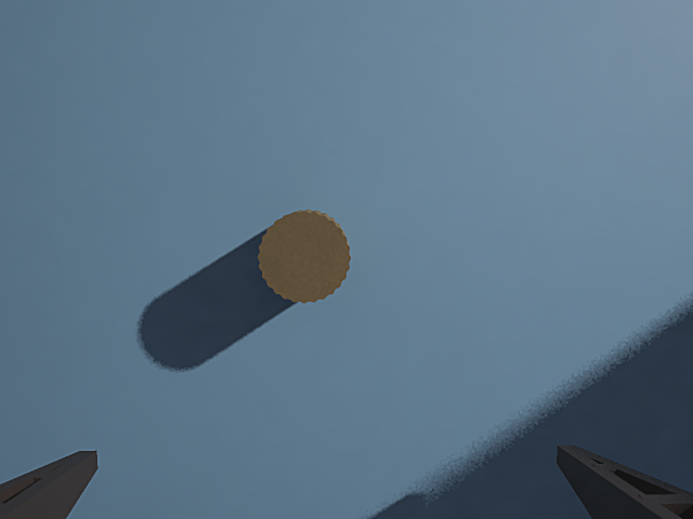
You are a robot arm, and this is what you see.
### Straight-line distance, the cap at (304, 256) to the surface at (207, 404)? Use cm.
5.8

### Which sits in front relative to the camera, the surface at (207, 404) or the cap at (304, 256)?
cap at (304, 256)

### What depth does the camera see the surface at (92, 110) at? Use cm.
15.0

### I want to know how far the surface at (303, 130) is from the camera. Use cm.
15.2

